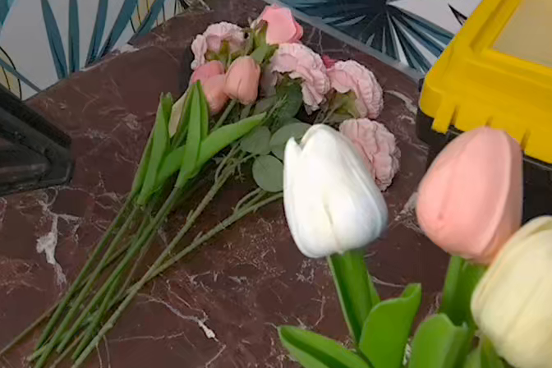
[request] What's the actual width across the white tulip at (334, 205)? (in meters)
[reply] The breadth of the white tulip at (334, 205) is about 0.032 m.
[request] Width of the coral-pink tulip at (471, 188) greater than 0.08 m?
[reply] No.
[request] Could you work out the distance between the coral-pink tulip at (471, 188) and the white tulip at (334, 205)? (in meters)
[reply] The Euclidean distance from the coral-pink tulip at (471, 188) to the white tulip at (334, 205) measures 0.045 m.
